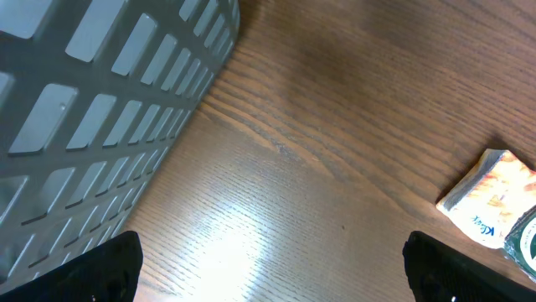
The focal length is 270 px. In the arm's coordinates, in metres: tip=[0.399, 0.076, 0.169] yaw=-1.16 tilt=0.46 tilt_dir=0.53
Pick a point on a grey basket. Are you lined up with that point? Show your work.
Grey basket: pixel (112, 62)
Going straight down, the gripper lands at: (279, 185)
Error right in the picture ≈ -0.068 m
Error up in the picture ≈ 0.071 m
Picture right, in the arm's axes = (cos(yaw), sin(yaw)) = (cos(-1.16), sin(-1.16)) = (0.399, -0.917)
Picture up, in the arm's axes = (-sin(yaw), cos(yaw)) = (0.917, 0.399)
Move = error right × picture right + error up × picture up = -0.068 × (0.399, -0.917) + 0.071 × (0.917, 0.399) = (0.038, 0.091) m
New position = tip + move = (0.399, 0.076) + (0.038, 0.091) = (0.437, 0.167) m
Length of the move = √(0.038² + 0.091²) = 0.099 m
Lined up (within 0.02 m)? 0.099 ≥ 0.02, so no
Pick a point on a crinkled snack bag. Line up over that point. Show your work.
Crinkled snack bag: pixel (492, 197)
Going straight down, the gripper lands at: (279, 185)
Error right in the picture ≈ 0.185 m
Error up in the picture ≈ -0.003 m
Picture right, in the arm's axes = (cos(yaw), sin(yaw)) = (cos(-1.16), sin(-1.16)) = (0.399, -0.917)
Picture up, in the arm's axes = (-sin(yaw), cos(yaw)) = (0.917, 0.399)
Move = error right × picture right + error up × picture up = 0.185 × (0.399, -0.917) + (-0.003) × (0.917, 0.399) = (0.071, -0.171) m
New position = tip + move = (0.399, 0.076) + (0.071, -0.171) = (0.470, -0.095) m
Length of the move = √(0.071² + (-0.171)²) = 0.185 m
Lined up already (within 0.02 m)? 0.185 ≥ 0.02, so no
